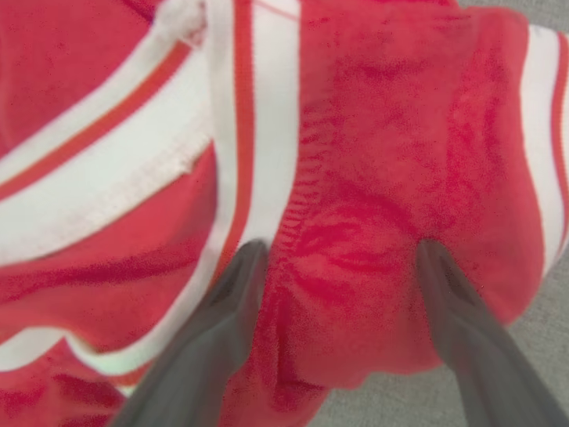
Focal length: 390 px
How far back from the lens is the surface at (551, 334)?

9.8 centimetres

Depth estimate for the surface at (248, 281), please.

9.0 centimetres

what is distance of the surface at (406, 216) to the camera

9.9 centimetres

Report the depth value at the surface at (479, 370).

6.3 centimetres

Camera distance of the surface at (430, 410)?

10.7 centimetres

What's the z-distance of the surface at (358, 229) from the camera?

10.1 centimetres

